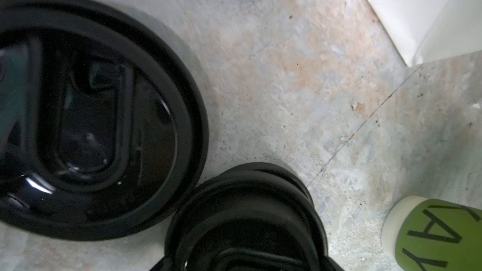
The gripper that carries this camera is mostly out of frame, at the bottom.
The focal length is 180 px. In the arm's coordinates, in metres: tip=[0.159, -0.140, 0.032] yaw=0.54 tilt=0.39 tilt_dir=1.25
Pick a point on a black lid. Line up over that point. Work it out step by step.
Black lid: pixel (100, 125)
Where the gripper would land: (245, 266)
Gap right in the picture ≈ -0.054 m
Gap up in the picture ≈ 0.068 m
Picture right, in the arm's axes = (cos(yaw), sin(yaw)) = (cos(0.54), sin(0.54)) = (0.858, 0.514)
Picture up, in the arm's axes = (-sin(yaw), cos(yaw)) = (-0.514, 0.858)
Move = gap right × picture right + gap up × picture up = -0.054 × (0.858, 0.514) + 0.068 × (-0.514, 0.858) = (-0.081, 0.031) m
New position = tip + move = (0.159, -0.140) + (-0.081, 0.031) = (0.078, -0.109) m
Distance to move = √((-0.081)² + 0.031²) = 0.087 m
Lined up already (within 0.02 m)? 0.087 ≥ 0.02, so no
